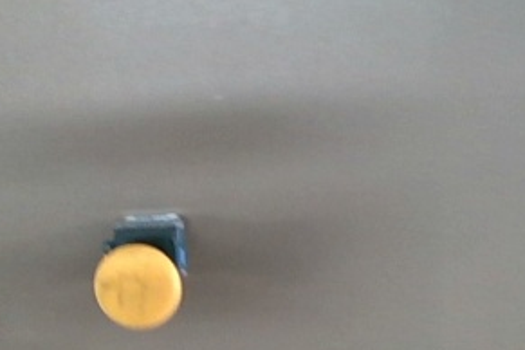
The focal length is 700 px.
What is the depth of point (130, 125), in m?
0.380
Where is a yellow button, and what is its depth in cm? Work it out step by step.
Location: (136, 278)
Endpoints: (94, 286), (181, 286)
Size in pixels = 181 - 94 = 87 px
Real size: about 3.9 cm
Distance = focal length * real size / size in pixels = 700 * 3.9 / 87 = 31.4 cm
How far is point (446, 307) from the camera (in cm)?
39.5
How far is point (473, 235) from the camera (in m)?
0.388
